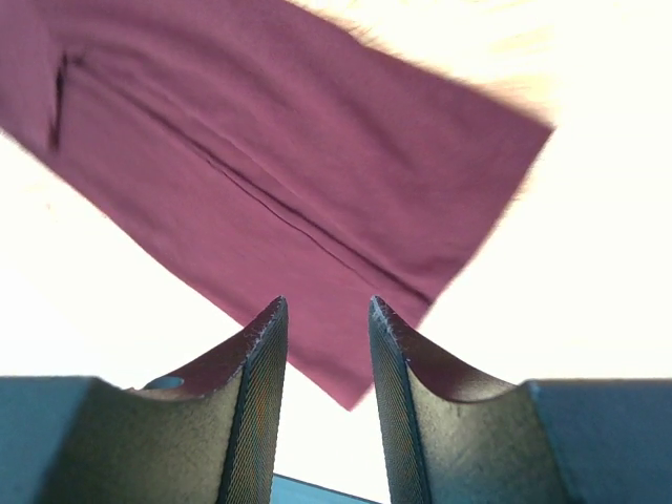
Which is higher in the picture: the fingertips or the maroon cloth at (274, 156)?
the maroon cloth at (274, 156)
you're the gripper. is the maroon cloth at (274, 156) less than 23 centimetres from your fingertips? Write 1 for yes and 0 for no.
1
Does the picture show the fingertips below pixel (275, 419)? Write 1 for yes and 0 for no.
0
